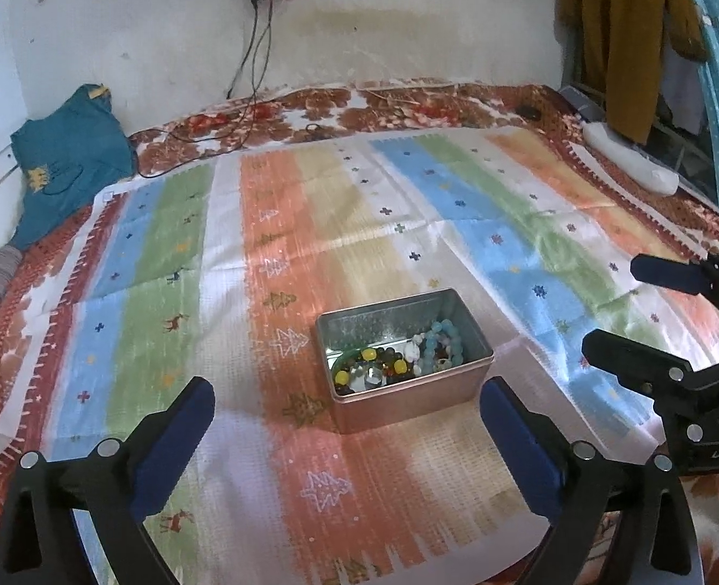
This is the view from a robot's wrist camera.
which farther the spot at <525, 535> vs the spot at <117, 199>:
The spot at <117, 199>.
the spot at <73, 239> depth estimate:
20.1 inches.
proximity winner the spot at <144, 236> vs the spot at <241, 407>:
The spot at <241, 407>.
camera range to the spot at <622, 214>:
22.4 inches.
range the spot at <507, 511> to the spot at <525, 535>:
1.1 inches.
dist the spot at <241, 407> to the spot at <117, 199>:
25.9 inches.
